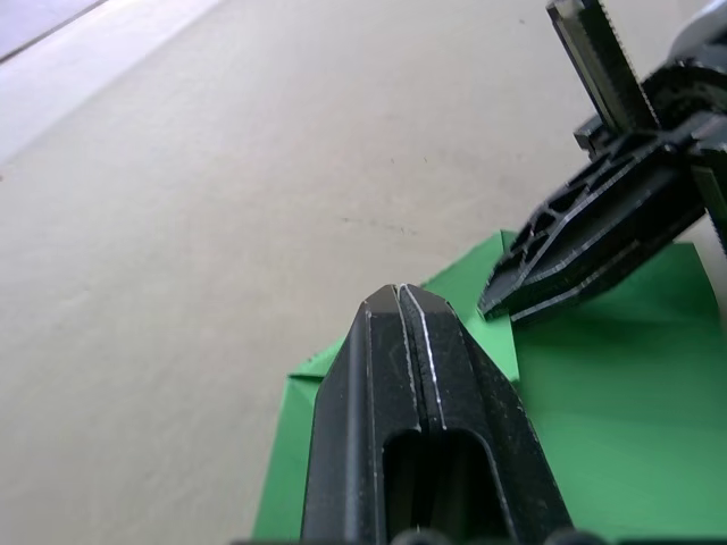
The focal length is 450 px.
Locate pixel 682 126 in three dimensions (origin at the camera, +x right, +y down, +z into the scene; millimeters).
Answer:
(89, -40, 123)

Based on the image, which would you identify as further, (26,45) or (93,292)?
(26,45)

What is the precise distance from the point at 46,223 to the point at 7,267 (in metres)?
0.019

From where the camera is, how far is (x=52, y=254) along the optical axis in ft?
0.478

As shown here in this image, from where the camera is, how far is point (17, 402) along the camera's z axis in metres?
0.118

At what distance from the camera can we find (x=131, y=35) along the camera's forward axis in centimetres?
21.7

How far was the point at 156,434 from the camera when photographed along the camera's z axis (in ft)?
0.384

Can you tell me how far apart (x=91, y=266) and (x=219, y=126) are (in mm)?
78

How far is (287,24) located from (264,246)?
0.148 m

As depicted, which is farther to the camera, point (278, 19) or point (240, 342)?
point (278, 19)

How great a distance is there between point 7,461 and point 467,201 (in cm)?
16.4

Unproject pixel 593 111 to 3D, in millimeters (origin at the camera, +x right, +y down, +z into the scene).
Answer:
(113, -78, 218)

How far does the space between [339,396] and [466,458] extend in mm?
19

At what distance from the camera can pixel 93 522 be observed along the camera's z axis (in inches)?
4.12

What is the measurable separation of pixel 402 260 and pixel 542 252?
0.152 feet

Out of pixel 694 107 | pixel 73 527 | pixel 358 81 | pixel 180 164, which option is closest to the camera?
pixel 73 527

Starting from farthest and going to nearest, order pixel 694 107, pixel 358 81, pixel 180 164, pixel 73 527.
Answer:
pixel 358 81
pixel 180 164
pixel 694 107
pixel 73 527

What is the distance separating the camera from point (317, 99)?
0.666ft

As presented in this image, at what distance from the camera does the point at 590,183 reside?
13.3cm

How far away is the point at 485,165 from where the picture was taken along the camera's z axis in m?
0.190

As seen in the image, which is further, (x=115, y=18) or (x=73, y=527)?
(x=115, y=18)

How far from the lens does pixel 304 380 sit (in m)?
0.135

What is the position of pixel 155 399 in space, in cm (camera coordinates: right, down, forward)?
(-5.8, 3.5, 12.2)
